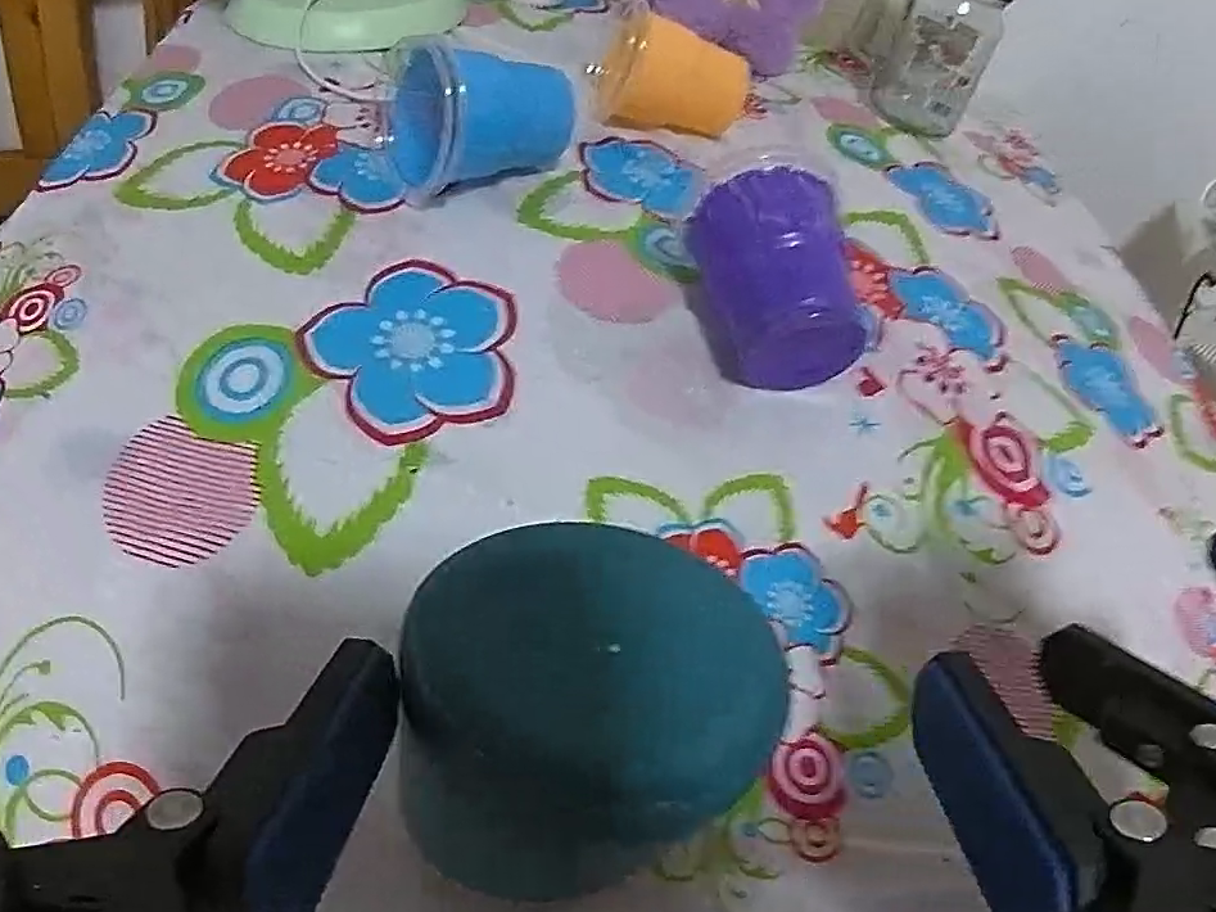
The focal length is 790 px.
A gripper closing on the purple cup at (765,224) needs an opening of about 5.9 cm.
When the orange cup at (658,78) and the teal cup at (593,687) are compared by camera distance, the farther is the orange cup.
The purple cup at (765,224) appears at a camera distance of 30.0 cm.
